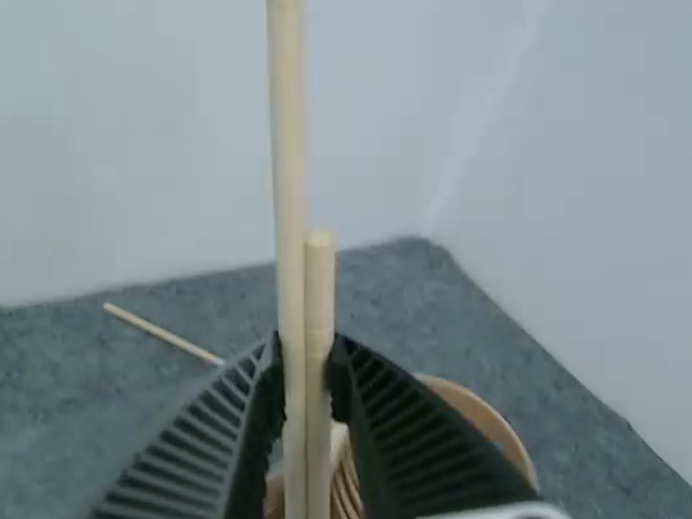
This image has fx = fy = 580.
<question>Please determine whether the spot at x=676, y=435 is closer to the camera than the spot at x=234, y=59. Answer yes or no.</question>
<answer>no</answer>
<question>Which of these two is further from the camera: the spot at x=233, y=160, the spot at x=90, y=46? Answer in a sentence.</question>
<answer>Between the spot at x=233, y=160 and the spot at x=90, y=46, the more distant from the lens is the spot at x=233, y=160.</answer>
<question>What depth would a depth sensor at the camera report for the spot at x=144, y=211? Answer in a sentence.</question>
<answer>Seen from the camera, the spot at x=144, y=211 lies at a depth of 18.0 in.</answer>
